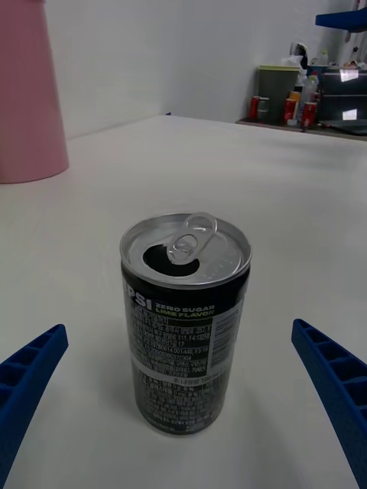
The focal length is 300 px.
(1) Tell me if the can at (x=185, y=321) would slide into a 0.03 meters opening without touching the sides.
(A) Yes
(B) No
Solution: (B)
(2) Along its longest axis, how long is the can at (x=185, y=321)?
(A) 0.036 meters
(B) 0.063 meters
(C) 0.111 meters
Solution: (C)
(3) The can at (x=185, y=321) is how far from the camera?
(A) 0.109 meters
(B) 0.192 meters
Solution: (A)
